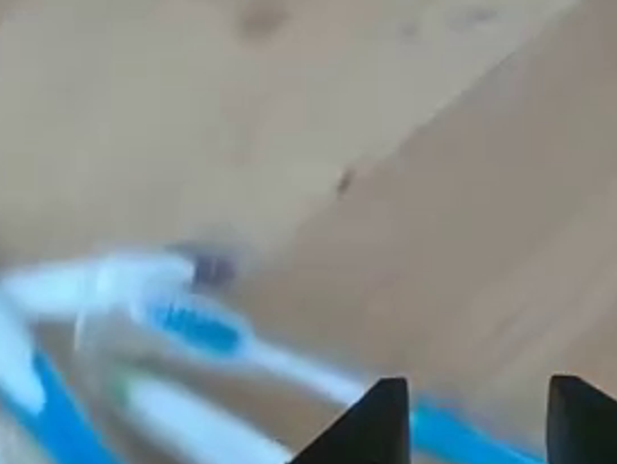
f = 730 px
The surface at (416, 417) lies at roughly 193 millimeters from the camera.
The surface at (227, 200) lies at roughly 203 millimeters from the camera.
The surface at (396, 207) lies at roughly 204 millimeters from the camera.
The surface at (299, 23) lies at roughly 209 millimeters from the camera.
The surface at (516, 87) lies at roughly 209 millimeters from the camera.
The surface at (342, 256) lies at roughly 202 millimeters from the camera.
